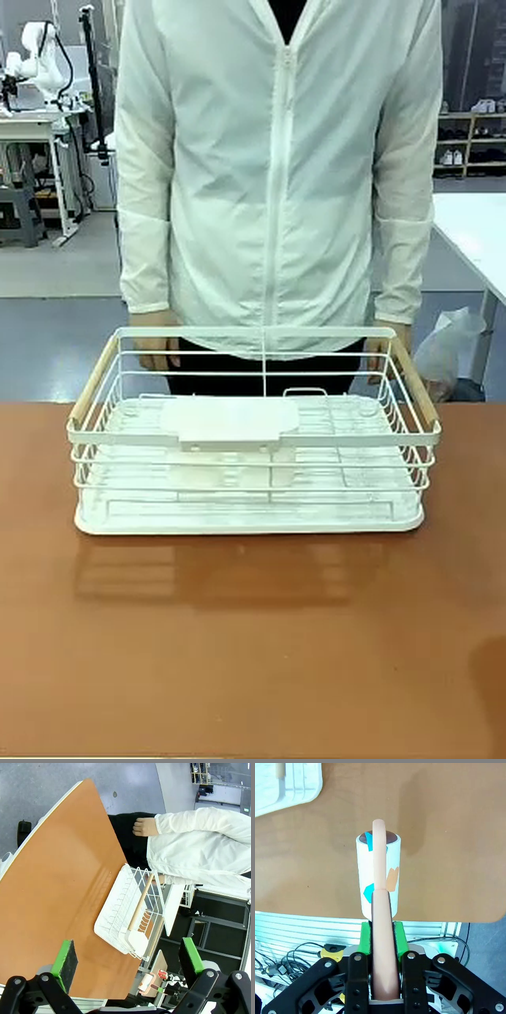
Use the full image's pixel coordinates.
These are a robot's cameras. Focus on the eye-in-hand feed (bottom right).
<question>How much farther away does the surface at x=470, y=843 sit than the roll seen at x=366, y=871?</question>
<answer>The surface at x=470, y=843 is farther by 0.130 m.</answer>
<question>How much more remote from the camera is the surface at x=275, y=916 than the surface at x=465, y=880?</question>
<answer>Something like 0.202 m.</answer>
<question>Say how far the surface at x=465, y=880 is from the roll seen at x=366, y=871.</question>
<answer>The distance is about 0.251 m.</answer>
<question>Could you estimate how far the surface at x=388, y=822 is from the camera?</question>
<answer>About 0.337 m.</answer>
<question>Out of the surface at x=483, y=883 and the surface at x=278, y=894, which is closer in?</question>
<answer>That would be the surface at x=483, y=883.</answer>
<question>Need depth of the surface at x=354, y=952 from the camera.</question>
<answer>Somewhere near 0.108 m.</answer>
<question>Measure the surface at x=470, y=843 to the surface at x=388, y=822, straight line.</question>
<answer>My estimate is 0.162 m.</answer>
